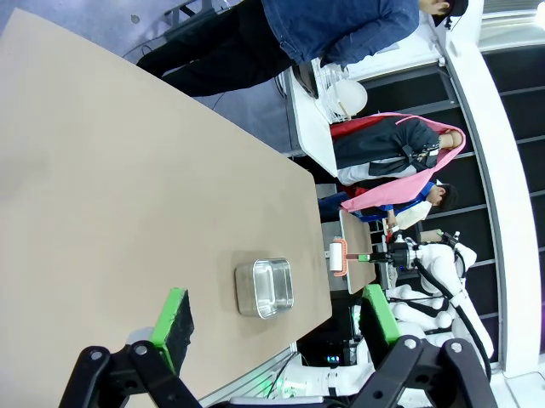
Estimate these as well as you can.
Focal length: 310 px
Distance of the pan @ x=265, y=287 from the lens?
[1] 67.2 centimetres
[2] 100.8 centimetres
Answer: 1
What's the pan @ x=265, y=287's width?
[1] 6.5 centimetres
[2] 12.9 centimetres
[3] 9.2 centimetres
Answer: 2
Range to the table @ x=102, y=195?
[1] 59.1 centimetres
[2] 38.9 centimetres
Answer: 2
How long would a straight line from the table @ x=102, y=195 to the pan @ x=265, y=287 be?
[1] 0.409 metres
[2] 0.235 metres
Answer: 1
